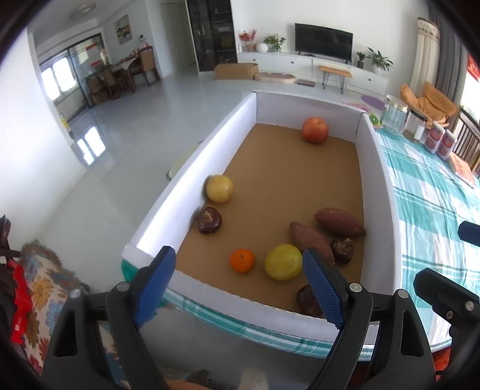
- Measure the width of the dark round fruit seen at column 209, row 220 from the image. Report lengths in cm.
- 4.0 cm
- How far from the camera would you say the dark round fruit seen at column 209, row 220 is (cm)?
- 26.6 cm
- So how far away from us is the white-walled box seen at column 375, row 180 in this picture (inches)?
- 9.7 in
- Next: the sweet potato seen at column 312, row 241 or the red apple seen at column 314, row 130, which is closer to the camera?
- the sweet potato
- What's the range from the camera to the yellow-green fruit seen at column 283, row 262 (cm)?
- 20.7 cm
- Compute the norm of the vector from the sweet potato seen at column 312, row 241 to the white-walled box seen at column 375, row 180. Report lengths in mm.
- 161 mm
